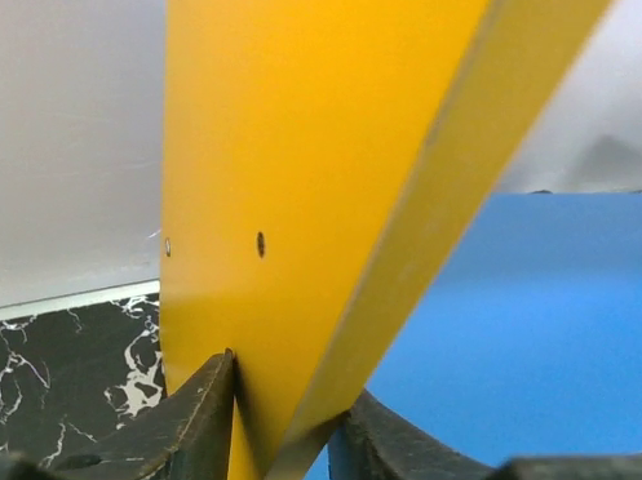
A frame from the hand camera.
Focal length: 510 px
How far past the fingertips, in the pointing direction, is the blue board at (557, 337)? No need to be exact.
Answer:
0.10 meters.
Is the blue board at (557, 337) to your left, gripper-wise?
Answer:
No.
